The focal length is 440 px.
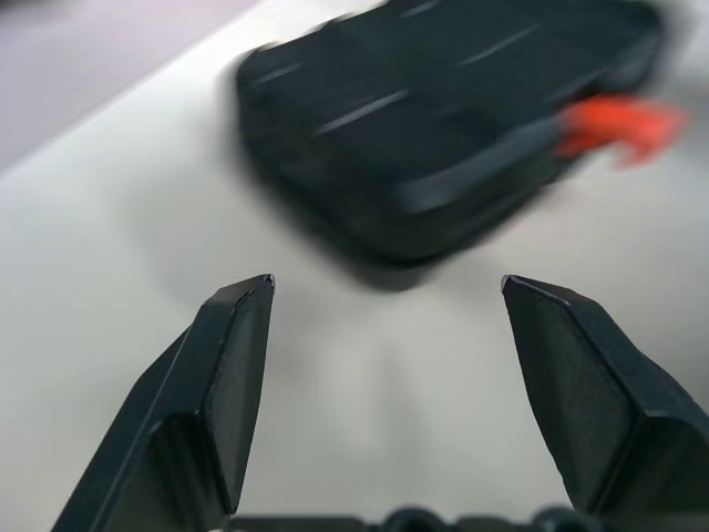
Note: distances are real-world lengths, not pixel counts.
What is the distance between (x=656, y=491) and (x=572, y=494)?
14 millimetres

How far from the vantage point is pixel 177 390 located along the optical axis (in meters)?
0.061

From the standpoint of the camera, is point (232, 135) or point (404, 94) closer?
point (404, 94)

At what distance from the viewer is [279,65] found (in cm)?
19.7

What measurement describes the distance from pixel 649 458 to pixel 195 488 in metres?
0.064

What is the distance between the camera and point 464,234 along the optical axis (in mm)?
199

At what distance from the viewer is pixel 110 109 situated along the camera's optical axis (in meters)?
0.244

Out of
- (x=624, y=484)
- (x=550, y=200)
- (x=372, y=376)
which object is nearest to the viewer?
(x=624, y=484)

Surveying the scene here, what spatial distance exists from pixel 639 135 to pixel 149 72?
26.3 cm

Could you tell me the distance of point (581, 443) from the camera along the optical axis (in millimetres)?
70

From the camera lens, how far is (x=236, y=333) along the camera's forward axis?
72 millimetres

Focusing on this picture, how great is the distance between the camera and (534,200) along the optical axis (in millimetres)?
230

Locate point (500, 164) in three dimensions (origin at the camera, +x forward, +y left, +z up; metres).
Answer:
(0.172, -0.057, 0.041)

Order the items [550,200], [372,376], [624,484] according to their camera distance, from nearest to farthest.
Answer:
[624,484] < [372,376] < [550,200]

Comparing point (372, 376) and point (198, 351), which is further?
point (372, 376)

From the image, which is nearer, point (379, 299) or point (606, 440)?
point (606, 440)

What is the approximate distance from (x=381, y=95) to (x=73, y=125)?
17.2 cm

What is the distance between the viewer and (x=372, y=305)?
0.613 ft

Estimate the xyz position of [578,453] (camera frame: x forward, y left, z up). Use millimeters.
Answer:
(71, -36, -30)

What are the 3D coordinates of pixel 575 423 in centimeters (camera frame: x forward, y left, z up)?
(7.1, -3.6, -2.5)

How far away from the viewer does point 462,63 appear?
198 mm

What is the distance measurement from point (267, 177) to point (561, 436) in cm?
18.1
